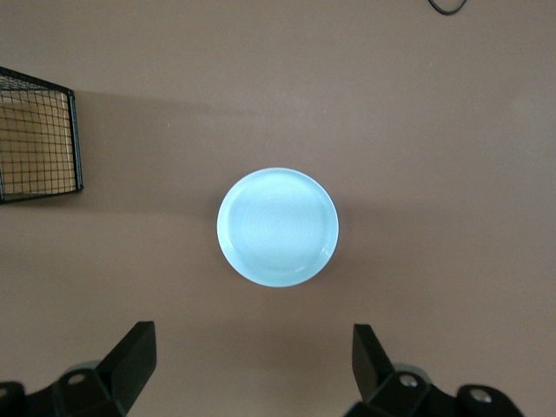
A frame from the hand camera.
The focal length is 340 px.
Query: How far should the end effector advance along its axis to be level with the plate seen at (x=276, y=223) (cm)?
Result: That'd be 36.6 cm.
